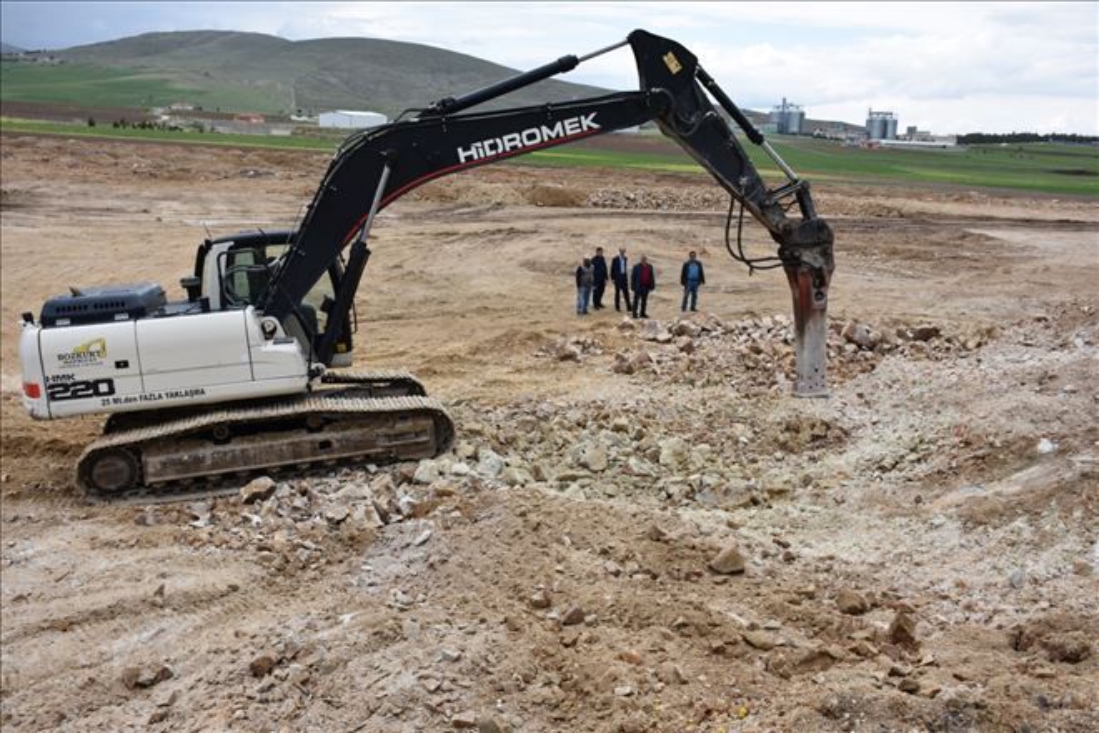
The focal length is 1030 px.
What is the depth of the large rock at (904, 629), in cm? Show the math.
Edge pixels: (903, 610), (903, 647)
True size ≈ 25.7 cm
Apparent size = 647 − 610 = 37 px
Distance = focal length × true size / apparent size = 1030 × 25.7 / 37 = 715.4 cm
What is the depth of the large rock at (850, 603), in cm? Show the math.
Edge pixels: (835, 602), (869, 602)
True size ≈ 25.4 cm
Apparent size = 869 − 835 = 34 px
Distance = focal length × true size / apparent size = 1030 × 25.4 / 34 = 769.5 cm
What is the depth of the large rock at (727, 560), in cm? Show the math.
Edge pixels: (709, 562), (745, 562)
True size ≈ 29.0 cm
Apparent size = 745 − 709 = 36 px
Distance = focal length × true size / apparent size = 1030 × 29.0 / 36 = 829.7 cm
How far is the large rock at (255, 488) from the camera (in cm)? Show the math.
Edge pixels: (239, 497), (275, 482)
True size ≈ 39.2 cm
Apparent size = √((275 − 239)² + (497 − 482)²) = 39 px
Distance = focal length × true size / apparent size = 1030 × 39.2 / 39 = 1035.3 cm
